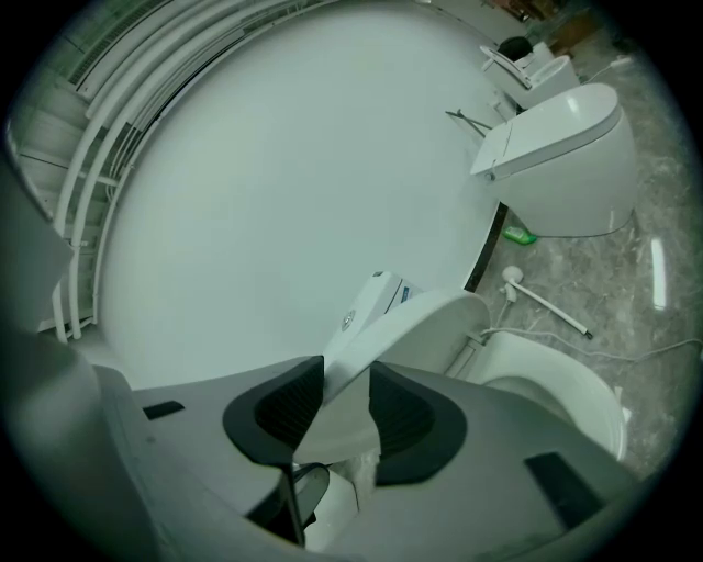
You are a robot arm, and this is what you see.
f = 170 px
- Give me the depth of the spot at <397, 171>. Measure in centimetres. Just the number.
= 73.4
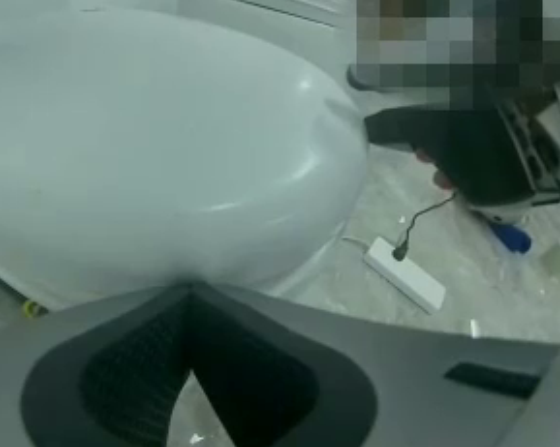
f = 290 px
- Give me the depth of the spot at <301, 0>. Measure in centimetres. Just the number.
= 70.5
